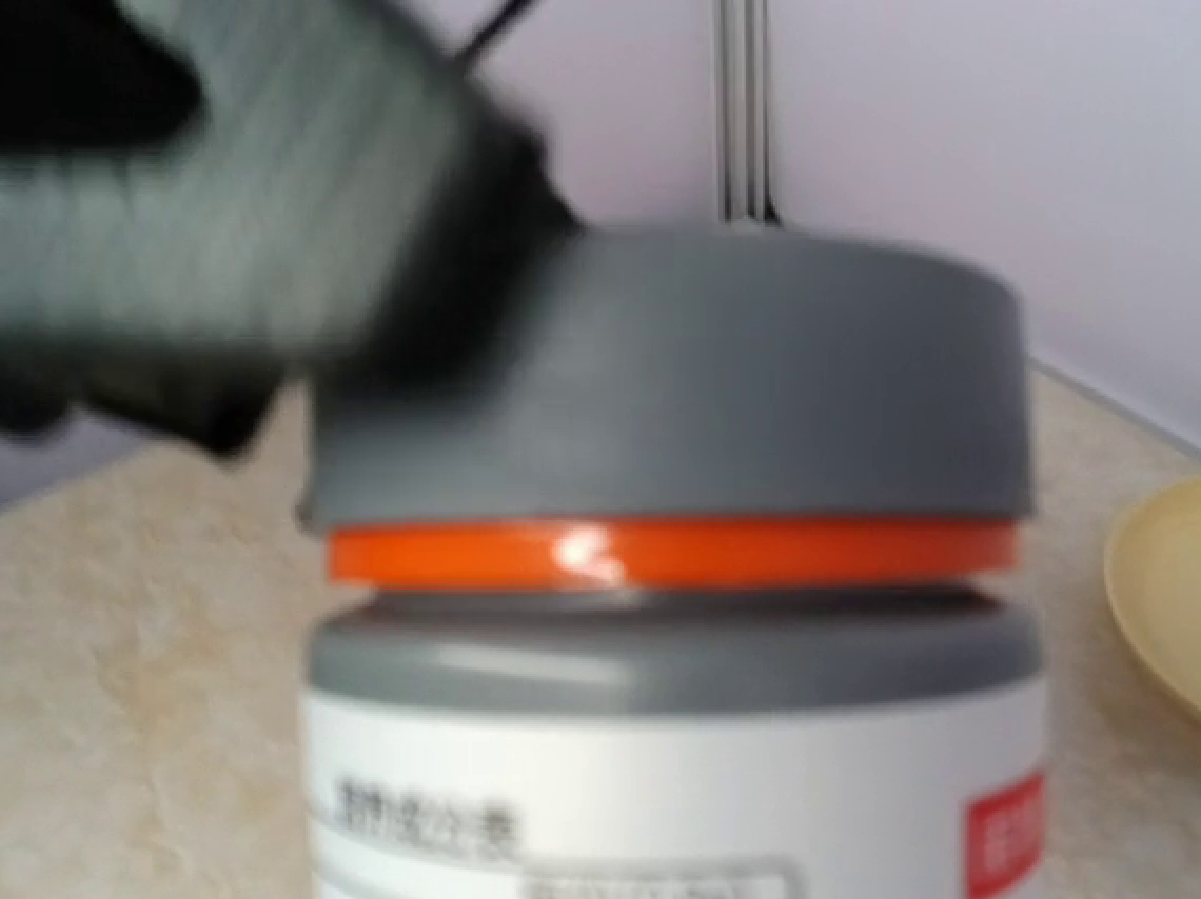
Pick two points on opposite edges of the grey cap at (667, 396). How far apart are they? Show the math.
Real span: about 1.4 cm
Endpoints: (665, 235), (669, 515)
Apparent span = sqrt((669 - 665)^2 + (515 - 235)^2) = 280 px
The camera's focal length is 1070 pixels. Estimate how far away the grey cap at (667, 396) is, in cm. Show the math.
Depth = focal length * real span / apparent span = 1070 * 1.4 / 280 = 5.3 cm
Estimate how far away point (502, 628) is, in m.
0.06
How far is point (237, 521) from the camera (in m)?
0.61
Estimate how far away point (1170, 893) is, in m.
0.39
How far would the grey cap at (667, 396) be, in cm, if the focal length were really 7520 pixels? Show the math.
Depth = focal length * real span / apparent span = 7520 * 1.4 / 280 = 37.6 cm
